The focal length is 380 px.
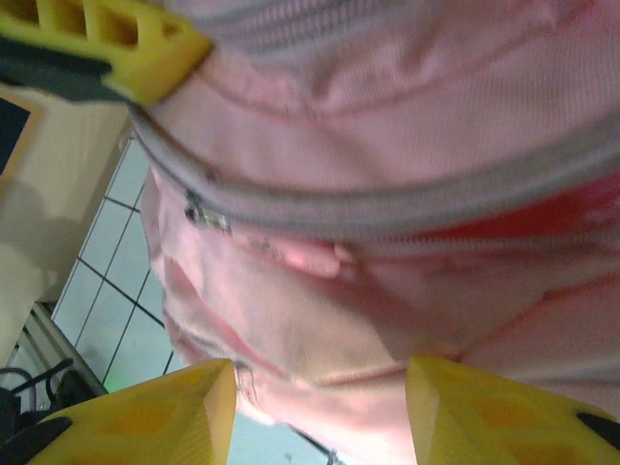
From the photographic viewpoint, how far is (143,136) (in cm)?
12.6

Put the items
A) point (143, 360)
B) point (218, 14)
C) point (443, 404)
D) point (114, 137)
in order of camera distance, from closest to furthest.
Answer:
point (443, 404)
point (218, 14)
point (143, 360)
point (114, 137)

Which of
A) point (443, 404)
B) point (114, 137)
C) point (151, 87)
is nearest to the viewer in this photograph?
point (443, 404)

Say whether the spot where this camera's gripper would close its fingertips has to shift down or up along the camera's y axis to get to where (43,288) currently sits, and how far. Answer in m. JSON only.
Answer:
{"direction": "down", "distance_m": 0.052}

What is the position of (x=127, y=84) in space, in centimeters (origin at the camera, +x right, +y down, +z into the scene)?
(-5.4, -4.5, 11.3)

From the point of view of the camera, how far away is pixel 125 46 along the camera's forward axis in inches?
4.37

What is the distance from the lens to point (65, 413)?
68 millimetres

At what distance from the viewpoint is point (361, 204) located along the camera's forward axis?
81mm

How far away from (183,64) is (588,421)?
0.433 ft

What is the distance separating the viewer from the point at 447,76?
83 mm

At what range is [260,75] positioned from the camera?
10.0 centimetres

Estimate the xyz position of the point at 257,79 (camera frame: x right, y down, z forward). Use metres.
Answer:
(-0.014, -0.042, 0.102)

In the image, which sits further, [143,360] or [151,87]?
[143,360]

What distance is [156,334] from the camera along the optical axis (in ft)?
1.316

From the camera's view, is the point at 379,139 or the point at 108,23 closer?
the point at 379,139

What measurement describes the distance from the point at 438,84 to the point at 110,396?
0.092 metres

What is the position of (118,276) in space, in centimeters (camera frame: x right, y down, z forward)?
(-24.4, 5.1, 48.6)

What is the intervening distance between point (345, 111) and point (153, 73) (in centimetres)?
6.5

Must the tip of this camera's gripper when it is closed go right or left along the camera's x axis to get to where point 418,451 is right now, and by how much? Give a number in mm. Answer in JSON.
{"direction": "right", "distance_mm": 22}

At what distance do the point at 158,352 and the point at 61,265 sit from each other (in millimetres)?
373

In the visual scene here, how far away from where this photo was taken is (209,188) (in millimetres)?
102

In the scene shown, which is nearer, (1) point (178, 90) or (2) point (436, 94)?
(2) point (436, 94)

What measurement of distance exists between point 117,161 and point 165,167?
553 millimetres

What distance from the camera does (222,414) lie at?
0.084 meters

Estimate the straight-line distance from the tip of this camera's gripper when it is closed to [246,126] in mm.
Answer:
68

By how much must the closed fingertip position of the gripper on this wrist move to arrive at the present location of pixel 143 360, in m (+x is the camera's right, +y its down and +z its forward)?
(-0.177, 0.097, 0.309)

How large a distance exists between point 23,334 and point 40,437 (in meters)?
0.706
